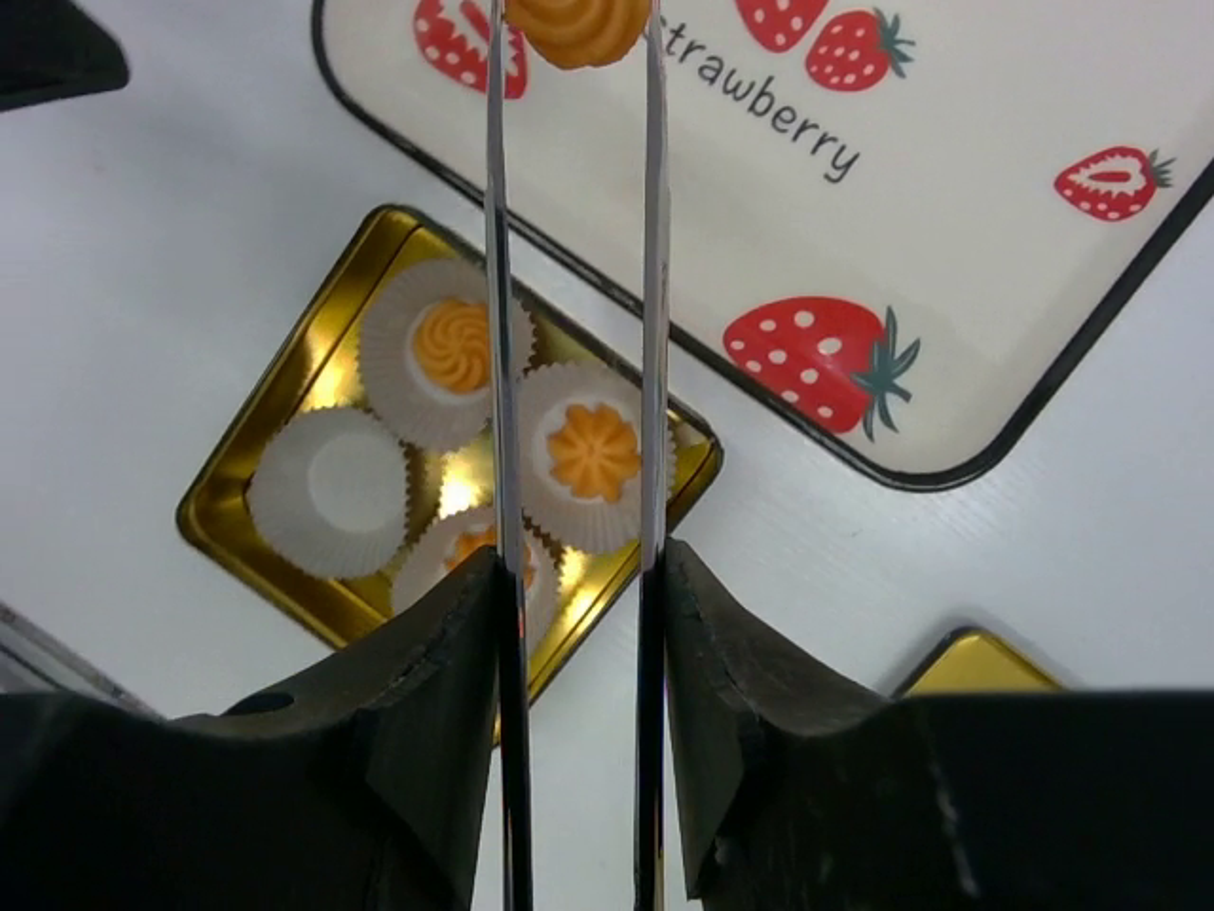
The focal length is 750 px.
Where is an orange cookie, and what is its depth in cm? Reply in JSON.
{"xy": [571, 33], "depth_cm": 19.4}
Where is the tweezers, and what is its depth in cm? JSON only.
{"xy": [513, 634], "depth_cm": 13.2}
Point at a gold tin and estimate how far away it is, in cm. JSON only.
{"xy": [313, 374], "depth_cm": 31.8}
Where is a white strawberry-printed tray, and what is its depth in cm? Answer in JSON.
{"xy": [930, 190], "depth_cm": 31.8}
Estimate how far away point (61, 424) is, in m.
0.366
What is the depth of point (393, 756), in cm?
6.3
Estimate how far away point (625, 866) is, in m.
0.376
